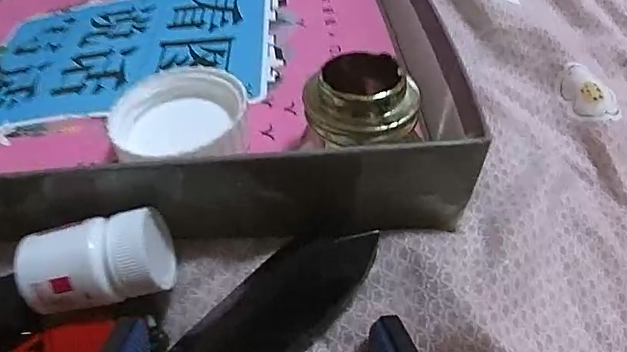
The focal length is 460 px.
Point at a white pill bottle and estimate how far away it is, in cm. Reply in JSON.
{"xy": [94, 260], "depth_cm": 12.4}
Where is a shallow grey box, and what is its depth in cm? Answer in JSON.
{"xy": [154, 200], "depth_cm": 13.5}
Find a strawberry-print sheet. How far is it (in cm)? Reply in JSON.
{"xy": [607, 283], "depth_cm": 12.6}
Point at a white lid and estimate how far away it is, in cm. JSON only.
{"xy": [177, 117], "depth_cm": 16.5}
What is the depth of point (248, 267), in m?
0.144
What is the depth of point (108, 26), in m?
0.237
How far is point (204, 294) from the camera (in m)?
0.141
